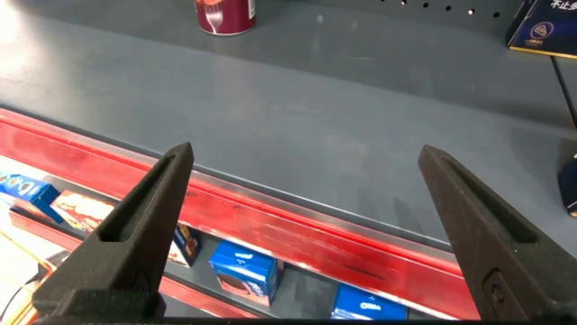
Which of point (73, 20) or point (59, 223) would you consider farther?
point (59, 223)

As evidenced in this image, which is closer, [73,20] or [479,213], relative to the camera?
[479,213]

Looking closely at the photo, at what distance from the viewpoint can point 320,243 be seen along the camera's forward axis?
0.581 ft

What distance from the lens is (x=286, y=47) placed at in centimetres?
28.9

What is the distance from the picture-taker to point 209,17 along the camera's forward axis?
29.8 cm

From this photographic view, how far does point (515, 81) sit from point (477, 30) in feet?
0.296

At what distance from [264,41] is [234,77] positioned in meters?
0.063

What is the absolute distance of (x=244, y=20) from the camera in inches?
12.16

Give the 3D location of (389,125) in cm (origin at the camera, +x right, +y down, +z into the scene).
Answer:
(7.6, -2.7, 22.0)

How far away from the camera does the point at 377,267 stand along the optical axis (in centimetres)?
17.2

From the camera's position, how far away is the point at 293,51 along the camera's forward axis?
28.4 centimetres

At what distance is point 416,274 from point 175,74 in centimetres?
23.9

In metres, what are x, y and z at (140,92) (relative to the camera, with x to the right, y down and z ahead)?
(-0.121, -0.057, 0.242)

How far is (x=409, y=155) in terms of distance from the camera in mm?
201

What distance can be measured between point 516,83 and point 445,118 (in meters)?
0.091

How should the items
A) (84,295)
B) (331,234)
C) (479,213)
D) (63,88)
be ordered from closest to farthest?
(84,295)
(479,213)
(331,234)
(63,88)

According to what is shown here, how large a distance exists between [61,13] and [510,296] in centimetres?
44.4

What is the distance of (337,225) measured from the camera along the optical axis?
170 millimetres

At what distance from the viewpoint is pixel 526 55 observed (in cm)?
28.5

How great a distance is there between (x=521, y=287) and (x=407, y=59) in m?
0.250

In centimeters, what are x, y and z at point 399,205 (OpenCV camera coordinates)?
(6.7, 2.6, 17.6)

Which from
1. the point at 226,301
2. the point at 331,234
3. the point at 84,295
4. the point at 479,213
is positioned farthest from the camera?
the point at 226,301

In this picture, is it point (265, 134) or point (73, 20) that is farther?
point (73, 20)
